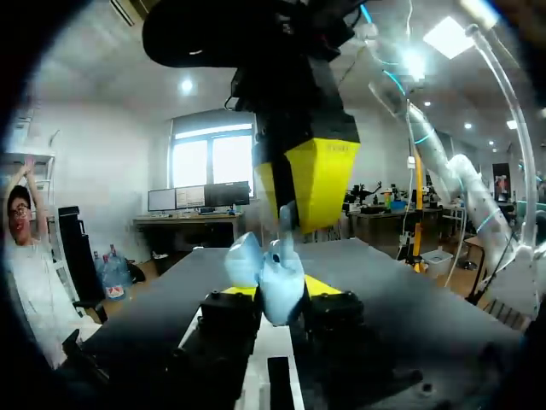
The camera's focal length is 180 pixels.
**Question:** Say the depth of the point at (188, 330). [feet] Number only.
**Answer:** 0.7

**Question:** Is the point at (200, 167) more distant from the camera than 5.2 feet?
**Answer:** Yep

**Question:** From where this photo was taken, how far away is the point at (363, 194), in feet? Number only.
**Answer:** 5.8

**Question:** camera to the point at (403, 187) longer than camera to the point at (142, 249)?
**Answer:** Yep

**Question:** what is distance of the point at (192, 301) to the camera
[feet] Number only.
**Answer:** 1.0

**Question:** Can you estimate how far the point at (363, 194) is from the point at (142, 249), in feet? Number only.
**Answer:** 10.5

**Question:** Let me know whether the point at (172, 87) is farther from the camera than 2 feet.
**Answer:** Yep

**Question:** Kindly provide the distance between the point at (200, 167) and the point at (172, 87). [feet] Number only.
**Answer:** 4.8

